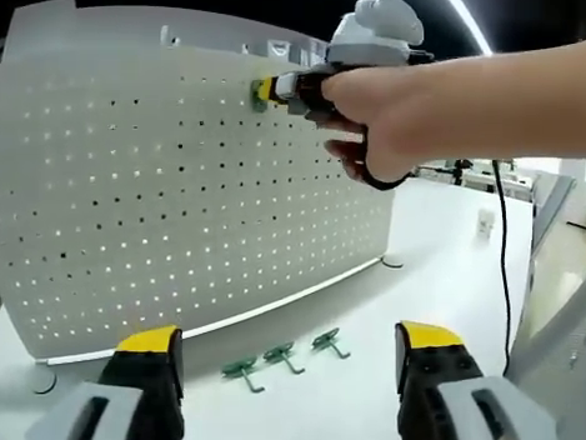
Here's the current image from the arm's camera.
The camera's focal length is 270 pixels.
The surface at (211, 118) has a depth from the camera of 27.8 centimeters.
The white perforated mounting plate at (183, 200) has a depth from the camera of 28.4 centimeters.
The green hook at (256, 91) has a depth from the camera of 30.2 centimeters.
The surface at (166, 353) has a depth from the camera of 8.1 centimeters.
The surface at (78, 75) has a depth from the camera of 16.8 centimeters.
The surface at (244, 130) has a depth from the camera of 30.7 centimeters.
